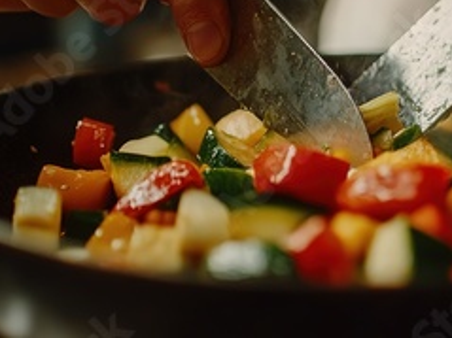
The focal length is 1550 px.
Query: Tell me the distance between the camera and the green zucchini piece at 407,257.
[A] 263 mm [B] 411 mm
Result: B
Query: What length does the red bell pepper piece at 394,189 have?
[A] 33 mm [B] 11 mm [C] 19 mm [D] 59 mm
Result: A
Query: How far does the camera sit from the red bell pepper piece at 394,189?
[A] 861 mm [B] 450 mm
Result: B
Query: The red bell pepper piece at 394,189 to the green zucchini piece at 407,257, how far?
[A] 64 mm [B] 42 mm [C] 147 mm [D] 97 mm
Result: B
